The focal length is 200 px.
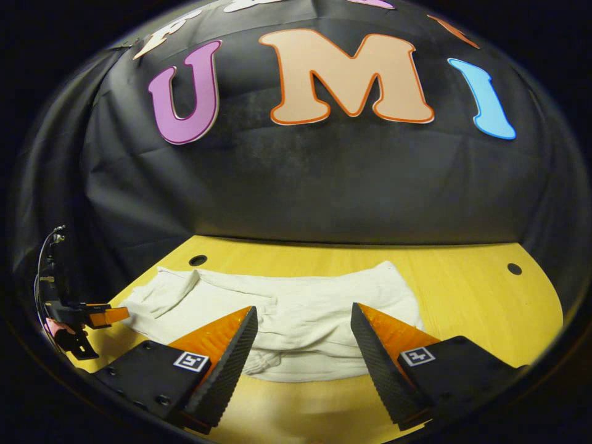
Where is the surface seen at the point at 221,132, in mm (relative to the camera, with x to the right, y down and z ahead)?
(-177, -240, 401)

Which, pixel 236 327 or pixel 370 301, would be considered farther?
pixel 370 301

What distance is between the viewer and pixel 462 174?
0.330 m

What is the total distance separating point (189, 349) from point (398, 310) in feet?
0.987

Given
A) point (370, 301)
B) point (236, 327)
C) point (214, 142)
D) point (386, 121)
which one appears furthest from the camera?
point (214, 142)

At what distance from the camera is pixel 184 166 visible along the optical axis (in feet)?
1.533

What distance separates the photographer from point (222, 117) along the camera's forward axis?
0.380 meters

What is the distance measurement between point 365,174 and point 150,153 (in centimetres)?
61.3

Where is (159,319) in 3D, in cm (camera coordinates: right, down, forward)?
(-27.8, 22.0, 28.2)

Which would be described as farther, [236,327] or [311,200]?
[311,200]

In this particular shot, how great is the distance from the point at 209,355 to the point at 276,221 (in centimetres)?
44.7

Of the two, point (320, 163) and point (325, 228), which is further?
point (325, 228)

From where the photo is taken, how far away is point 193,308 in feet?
1.060

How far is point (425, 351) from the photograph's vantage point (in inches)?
2.38

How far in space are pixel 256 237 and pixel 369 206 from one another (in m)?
0.329

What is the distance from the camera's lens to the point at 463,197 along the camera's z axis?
0.349 m

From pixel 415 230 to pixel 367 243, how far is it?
0.132m

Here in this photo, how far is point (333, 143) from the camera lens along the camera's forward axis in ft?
1.255

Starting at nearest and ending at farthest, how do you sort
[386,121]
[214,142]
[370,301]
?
[370,301] → [386,121] → [214,142]

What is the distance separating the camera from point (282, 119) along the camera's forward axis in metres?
0.368

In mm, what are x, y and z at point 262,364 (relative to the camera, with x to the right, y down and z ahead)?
(-48, 219, 201)

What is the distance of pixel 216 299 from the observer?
35.1 centimetres

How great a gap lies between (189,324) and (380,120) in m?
0.588
